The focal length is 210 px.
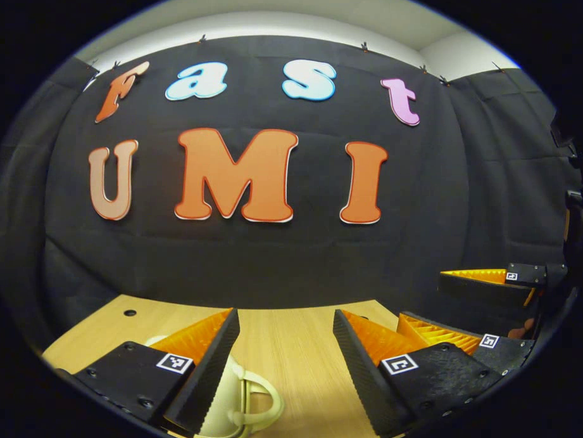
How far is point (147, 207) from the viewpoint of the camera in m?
0.56

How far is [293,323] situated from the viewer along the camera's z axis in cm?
63.5

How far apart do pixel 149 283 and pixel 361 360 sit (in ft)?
2.76

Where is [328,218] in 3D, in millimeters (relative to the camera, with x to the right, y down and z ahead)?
(124, -3, 662)

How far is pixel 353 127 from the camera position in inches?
24.38

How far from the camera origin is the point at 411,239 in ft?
2.29

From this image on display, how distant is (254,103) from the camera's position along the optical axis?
562mm

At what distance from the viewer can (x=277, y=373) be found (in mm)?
372

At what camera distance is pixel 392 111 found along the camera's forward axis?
0.62 m

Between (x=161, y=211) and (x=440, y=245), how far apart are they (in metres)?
1.10

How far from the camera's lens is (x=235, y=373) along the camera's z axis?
0.35 metres

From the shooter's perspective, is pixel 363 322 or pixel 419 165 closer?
pixel 363 322

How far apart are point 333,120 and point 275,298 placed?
2.469 ft

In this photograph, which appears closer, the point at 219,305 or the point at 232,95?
the point at 232,95

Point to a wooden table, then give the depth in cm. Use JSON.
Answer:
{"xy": [288, 348], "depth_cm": 48.9}

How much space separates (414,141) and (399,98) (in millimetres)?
229

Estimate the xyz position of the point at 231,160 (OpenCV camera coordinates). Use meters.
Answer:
(-0.180, -0.203, 0.576)

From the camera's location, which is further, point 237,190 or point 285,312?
point 285,312
